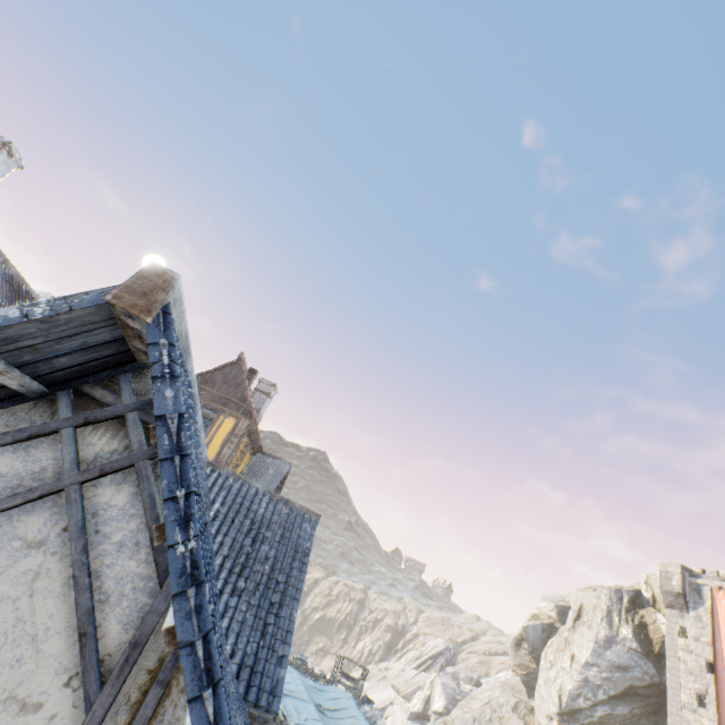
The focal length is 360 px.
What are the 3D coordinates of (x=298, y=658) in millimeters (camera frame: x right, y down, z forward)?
(-3992, 18476, 22609)

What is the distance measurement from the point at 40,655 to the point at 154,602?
54cm

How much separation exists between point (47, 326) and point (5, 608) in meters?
1.51

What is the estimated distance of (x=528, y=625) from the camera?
120 feet

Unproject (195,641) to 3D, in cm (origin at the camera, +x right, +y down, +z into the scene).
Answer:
(-71, 118, 154)

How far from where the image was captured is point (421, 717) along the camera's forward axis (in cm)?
3622

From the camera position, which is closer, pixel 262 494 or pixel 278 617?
pixel 278 617

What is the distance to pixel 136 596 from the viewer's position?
211cm

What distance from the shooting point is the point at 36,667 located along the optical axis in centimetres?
187

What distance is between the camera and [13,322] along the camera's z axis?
64.8 inches

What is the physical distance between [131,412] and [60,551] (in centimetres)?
84

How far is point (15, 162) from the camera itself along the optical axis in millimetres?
11648

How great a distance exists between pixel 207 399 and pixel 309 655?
49.7 m

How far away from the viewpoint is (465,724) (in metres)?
33.5

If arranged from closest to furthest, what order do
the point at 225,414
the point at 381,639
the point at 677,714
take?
1. the point at 225,414
2. the point at 677,714
3. the point at 381,639

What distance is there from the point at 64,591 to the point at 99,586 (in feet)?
0.53

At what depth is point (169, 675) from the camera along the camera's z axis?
2002 mm

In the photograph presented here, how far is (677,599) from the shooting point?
2486 centimetres

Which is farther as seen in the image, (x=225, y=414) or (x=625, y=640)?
(x=625, y=640)

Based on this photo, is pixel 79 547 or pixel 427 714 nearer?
pixel 79 547

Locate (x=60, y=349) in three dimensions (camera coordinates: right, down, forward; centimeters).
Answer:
(-165, -7, 199)

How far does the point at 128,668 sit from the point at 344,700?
9.20 meters

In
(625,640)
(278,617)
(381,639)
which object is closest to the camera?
(278,617)
